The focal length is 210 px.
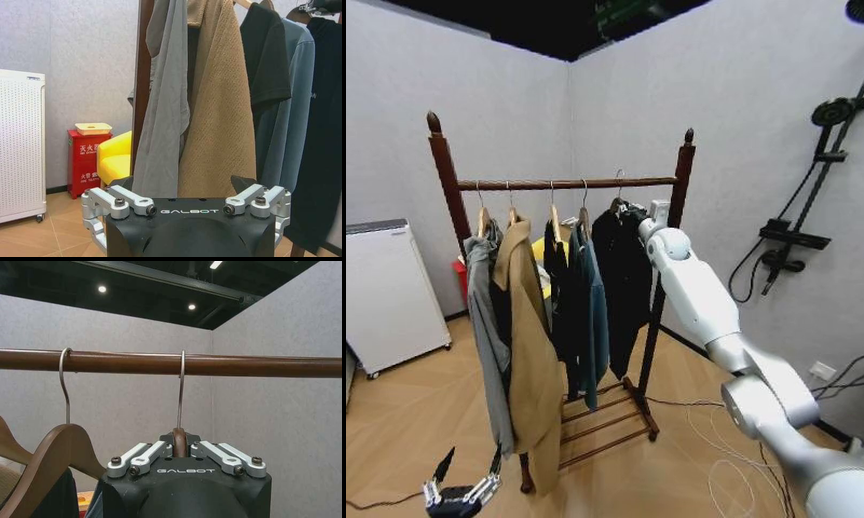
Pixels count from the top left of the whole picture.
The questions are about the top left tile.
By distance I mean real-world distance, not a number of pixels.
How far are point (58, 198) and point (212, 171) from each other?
1875 millimetres

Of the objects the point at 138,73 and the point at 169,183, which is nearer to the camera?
the point at 169,183

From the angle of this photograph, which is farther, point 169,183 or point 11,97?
point 11,97

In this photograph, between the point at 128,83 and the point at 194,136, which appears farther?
the point at 128,83

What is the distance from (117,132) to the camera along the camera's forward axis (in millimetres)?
2187

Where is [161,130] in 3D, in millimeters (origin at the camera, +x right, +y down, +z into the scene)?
(-18, -3, 348)

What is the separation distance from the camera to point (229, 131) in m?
0.37

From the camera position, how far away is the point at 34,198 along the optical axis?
1464mm

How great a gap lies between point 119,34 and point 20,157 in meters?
1.36

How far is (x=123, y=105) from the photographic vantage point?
217.7cm

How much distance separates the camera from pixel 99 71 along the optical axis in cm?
196.5

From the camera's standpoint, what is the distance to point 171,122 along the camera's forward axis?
353mm

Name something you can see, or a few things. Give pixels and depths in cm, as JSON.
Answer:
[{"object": "tan coat", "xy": [216, 107], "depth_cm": 37.4}]

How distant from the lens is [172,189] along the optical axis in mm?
354

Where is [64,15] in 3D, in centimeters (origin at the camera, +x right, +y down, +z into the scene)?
(-88.1, -94.6, 170.8)

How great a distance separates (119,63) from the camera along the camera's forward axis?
81.11 inches

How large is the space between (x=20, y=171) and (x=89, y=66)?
3.402 ft

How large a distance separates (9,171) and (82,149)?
0.54 meters
